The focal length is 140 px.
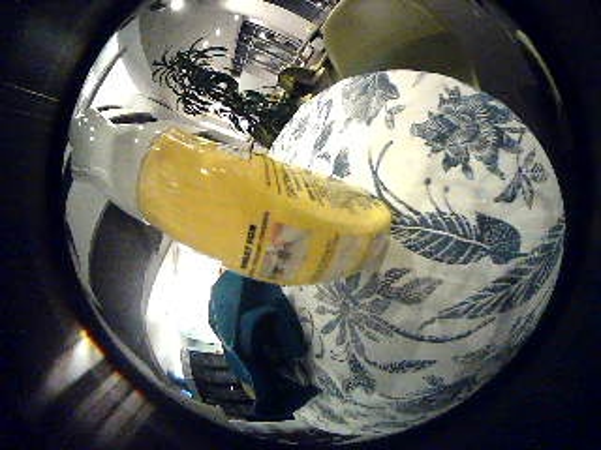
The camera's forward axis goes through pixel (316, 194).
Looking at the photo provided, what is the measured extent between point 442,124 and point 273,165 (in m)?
0.119

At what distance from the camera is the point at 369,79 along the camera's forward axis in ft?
0.507

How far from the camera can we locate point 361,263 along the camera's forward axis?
0.062m

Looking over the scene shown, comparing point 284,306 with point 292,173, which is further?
point 284,306

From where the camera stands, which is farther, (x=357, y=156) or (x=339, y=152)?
(x=339, y=152)

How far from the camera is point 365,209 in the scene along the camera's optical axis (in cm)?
7.6

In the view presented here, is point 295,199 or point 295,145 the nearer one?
point 295,199

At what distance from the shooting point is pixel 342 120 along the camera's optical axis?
18.2cm

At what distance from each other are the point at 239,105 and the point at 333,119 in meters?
1.745

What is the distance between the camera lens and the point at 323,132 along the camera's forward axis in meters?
0.216

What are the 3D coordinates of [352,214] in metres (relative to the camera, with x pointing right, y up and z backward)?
(0.014, -0.012, -0.061)

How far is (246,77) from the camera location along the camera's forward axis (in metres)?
3.555

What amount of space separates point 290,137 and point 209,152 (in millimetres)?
332

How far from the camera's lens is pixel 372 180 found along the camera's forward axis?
122mm

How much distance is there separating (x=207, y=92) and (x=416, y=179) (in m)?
2.079

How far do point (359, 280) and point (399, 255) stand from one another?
42mm

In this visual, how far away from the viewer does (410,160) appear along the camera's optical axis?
97 mm

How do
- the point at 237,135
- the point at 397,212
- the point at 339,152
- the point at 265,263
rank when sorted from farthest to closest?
the point at 237,135, the point at 339,152, the point at 397,212, the point at 265,263

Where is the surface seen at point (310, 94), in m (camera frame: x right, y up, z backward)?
(-0.205, 1.928, -2.614)

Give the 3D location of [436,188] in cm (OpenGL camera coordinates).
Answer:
(7.6, -0.1, -7.7)

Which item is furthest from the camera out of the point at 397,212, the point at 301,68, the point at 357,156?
the point at 301,68

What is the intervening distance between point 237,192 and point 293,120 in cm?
38.4

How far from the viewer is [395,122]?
114 millimetres
